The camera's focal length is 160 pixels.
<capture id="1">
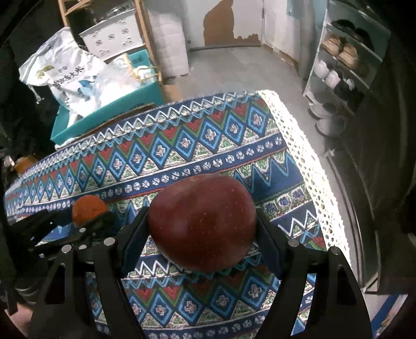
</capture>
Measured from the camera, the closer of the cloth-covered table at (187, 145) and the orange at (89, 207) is the orange.
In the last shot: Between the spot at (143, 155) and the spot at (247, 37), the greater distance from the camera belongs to the spot at (247, 37).
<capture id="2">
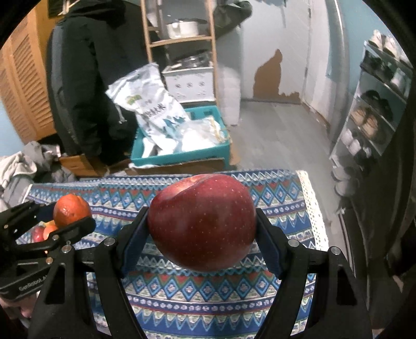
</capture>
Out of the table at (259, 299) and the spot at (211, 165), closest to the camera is the table at (259, 299).
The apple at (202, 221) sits 0.08 m from the camera.
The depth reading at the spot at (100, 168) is 0.92 m.
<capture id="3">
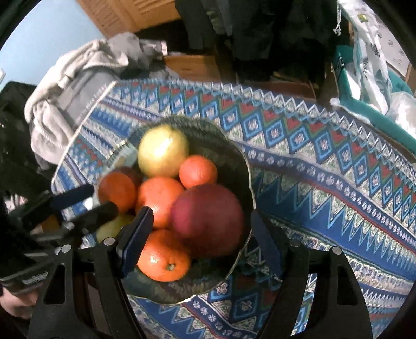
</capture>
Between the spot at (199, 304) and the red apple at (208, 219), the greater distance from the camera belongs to the spot at (199, 304).
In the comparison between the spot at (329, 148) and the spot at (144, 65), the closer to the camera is the spot at (329, 148).
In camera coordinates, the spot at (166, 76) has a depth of 0.72 m.
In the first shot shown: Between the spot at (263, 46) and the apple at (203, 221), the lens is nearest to the apple at (203, 221).
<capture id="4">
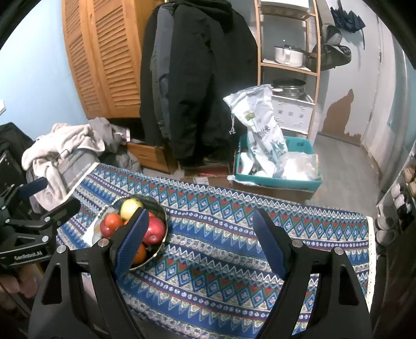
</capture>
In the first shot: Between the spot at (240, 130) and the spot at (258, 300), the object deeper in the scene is the spot at (240, 130).
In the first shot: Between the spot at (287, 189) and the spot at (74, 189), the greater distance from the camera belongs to the spot at (74, 189).
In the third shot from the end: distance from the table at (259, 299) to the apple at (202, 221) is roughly 0.28 m
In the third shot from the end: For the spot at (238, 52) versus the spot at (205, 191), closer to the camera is the spot at (205, 191).
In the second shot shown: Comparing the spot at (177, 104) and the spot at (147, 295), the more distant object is the spot at (177, 104).
